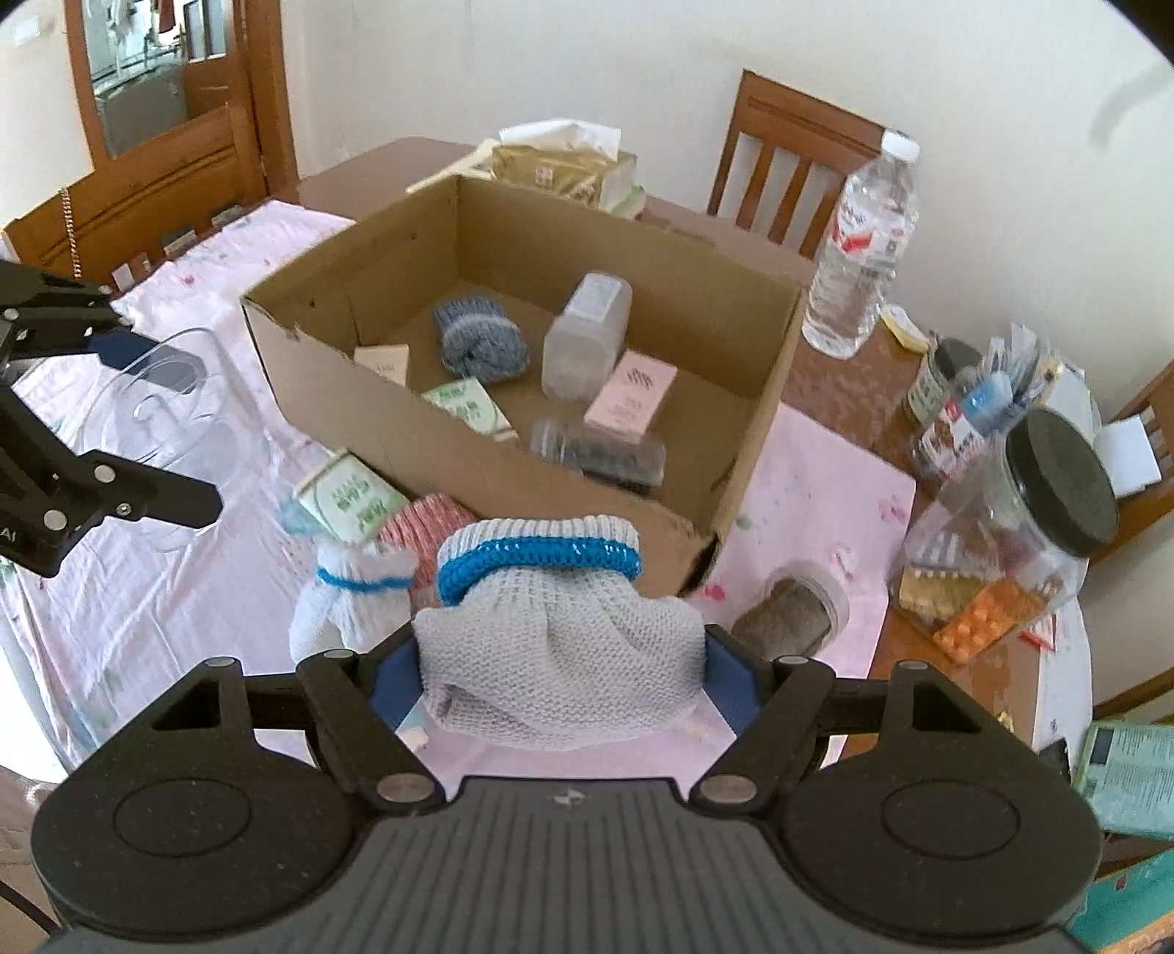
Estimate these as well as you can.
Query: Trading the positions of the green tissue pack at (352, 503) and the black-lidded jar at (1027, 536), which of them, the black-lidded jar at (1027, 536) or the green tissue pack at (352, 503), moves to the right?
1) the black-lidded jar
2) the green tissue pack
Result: 2) the green tissue pack
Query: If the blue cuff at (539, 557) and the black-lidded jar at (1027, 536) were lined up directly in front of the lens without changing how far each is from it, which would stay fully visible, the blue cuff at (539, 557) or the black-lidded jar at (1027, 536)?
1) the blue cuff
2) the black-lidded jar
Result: 1) the blue cuff
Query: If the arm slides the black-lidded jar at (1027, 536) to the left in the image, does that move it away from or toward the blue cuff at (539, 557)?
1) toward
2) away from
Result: 1) toward
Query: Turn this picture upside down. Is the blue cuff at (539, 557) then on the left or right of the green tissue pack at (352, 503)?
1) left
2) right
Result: 1) left
